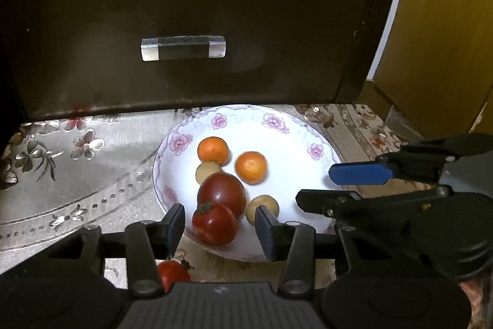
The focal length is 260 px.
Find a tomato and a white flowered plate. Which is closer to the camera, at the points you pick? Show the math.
Tomato: pixel (213, 221), depth ~ 16.4 cm
White flowered plate: pixel (299, 155), depth ~ 26.6 cm
Compare the depths: 16.4 < 26.6
Answer: tomato
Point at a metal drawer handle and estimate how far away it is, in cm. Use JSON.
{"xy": [201, 46], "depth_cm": 24.8}
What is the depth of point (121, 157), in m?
0.26
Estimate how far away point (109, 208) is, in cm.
21.9
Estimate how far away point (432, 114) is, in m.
0.56
